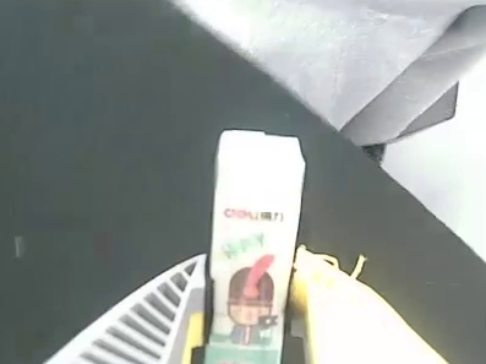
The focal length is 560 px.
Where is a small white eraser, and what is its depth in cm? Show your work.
Location: (255, 232)
Opposite edges: (206, 268), (290, 276)
Size in pixels = √((290 - 206)² + (276 - 268)²) = 84 px
Real size ≈ 1.7 cm
Distance from the camera = focal length · real size / size in pixels = 560 · 1.7 / 84 = 11.3 cm
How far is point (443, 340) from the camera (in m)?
0.51
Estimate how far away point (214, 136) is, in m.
0.40
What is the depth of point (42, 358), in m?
0.29
